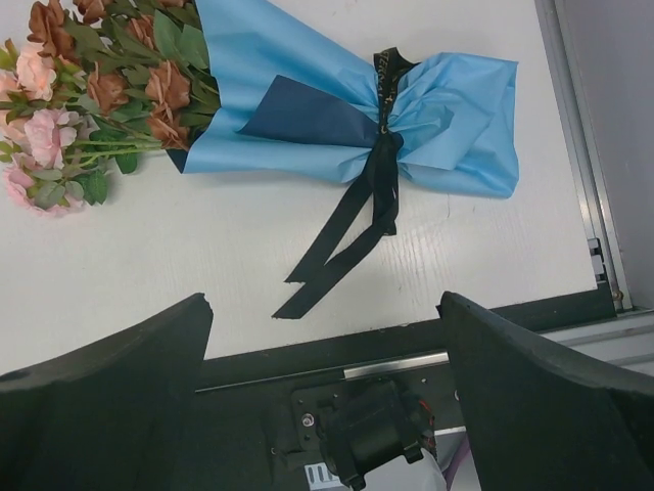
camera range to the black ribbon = 38.8 centimetres
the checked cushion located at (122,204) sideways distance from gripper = can't see any checked cushion
